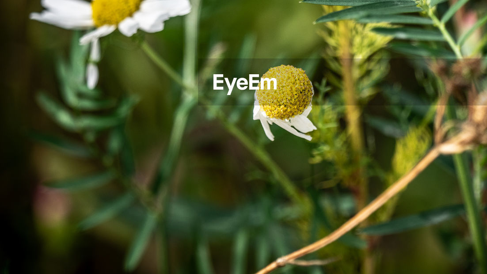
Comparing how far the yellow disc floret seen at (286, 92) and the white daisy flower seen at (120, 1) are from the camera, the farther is the white daisy flower.
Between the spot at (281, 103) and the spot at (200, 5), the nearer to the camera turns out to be the spot at (281, 103).
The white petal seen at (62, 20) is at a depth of 11 cm.
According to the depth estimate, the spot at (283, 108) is 9 cm from the camera.
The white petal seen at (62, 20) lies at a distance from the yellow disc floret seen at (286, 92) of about 4 cm.
